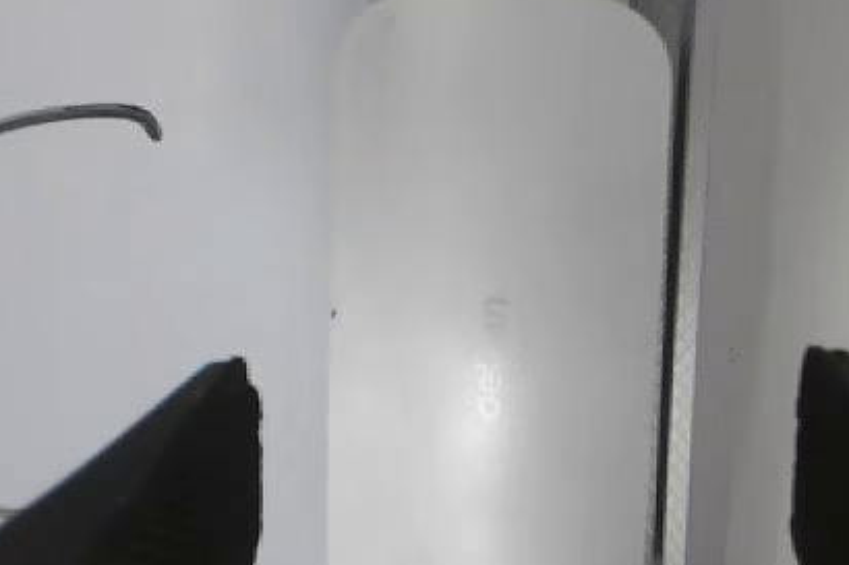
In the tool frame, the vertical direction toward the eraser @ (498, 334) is down.
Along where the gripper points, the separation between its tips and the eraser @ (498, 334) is 8 centimeters.
